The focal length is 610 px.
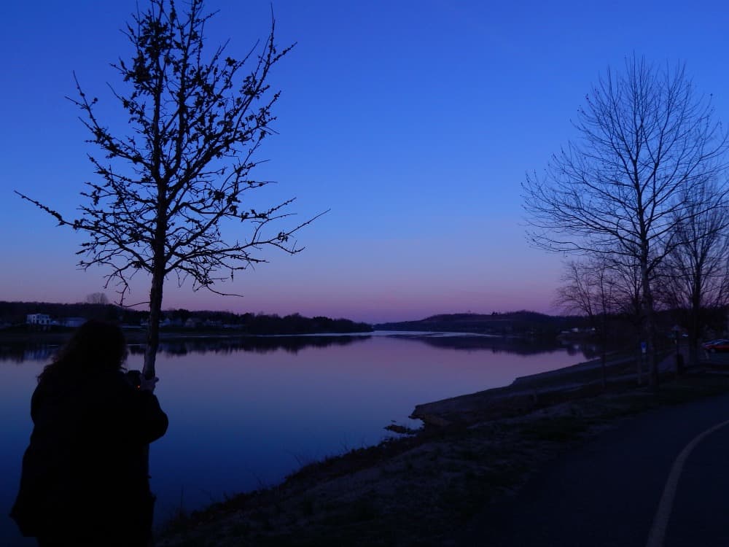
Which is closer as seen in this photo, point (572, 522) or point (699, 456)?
point (572, 522)

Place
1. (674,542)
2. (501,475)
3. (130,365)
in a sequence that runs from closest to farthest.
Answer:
1. (674,542)
2. (501,475)
3. (130,365)

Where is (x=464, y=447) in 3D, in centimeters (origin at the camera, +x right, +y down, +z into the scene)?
(175, 304, 1071)

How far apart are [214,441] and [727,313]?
1391 inches

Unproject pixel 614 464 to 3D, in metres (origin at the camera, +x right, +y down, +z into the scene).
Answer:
(3.66, 2.79, 8.96)

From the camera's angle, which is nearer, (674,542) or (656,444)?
(674,542)

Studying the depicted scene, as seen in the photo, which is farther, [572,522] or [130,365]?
[130,365]

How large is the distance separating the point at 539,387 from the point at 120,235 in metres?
30.8

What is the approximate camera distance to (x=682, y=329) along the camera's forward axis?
39125 millimetres

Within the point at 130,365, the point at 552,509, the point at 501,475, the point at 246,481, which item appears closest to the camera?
the point at 552,509

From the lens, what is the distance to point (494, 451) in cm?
1003

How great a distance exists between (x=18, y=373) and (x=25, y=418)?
54.9ft

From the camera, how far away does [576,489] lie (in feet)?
24.5

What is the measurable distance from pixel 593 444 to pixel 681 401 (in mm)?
8463

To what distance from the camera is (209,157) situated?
5.77m

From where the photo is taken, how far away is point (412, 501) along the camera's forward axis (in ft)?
23.2

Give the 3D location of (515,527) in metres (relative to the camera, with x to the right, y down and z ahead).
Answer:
(1.47, 2.46, 5.93)

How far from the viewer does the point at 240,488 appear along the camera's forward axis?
1416 centimetres

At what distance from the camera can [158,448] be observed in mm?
18766

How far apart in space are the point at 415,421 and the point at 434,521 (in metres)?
19.4

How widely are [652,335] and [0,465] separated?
19.5 m

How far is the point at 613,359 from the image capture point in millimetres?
54969

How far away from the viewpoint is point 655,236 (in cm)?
1928
